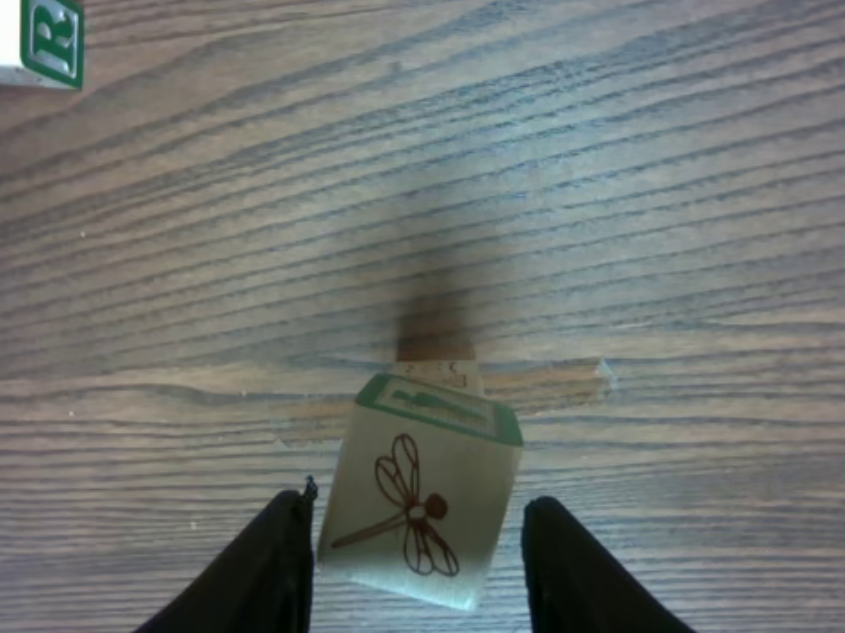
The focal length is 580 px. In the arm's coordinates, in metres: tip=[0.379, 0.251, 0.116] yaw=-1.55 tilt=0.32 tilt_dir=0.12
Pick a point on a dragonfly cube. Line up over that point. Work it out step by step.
Dragonfly cube: pixel (432, 443)
Going straight down, the gripper lands at: (432, 526)
Gap right in the image ≈ -0.001 m
Gap up in the image ≈ 0.013 m
Image right, in the arm's axes = (cos(yaw), sin(yaw)) = (cos(-1.55), sin(-1.55)) = (0.021, -1.000)
Image up, in the arm's axes = (-sin(yaw), cos(yaw)) = (1.000, 0.021)
Move = gap right * image right + gap up * image up = -0.001 * (0.021, -1.000) + 0.013 * (1.000, 0.021) = (0.013, 0.001) m
New position = tip + move = (0.379, 0.251) + (0.013, 0.001) = (0.392, 0.252) m
Distance to move = sqrt(0.013^2 + 0.001^2) = 0.013 m
Lined up before moving (within 0.02 m)? 0.013 < 0.02, so yes
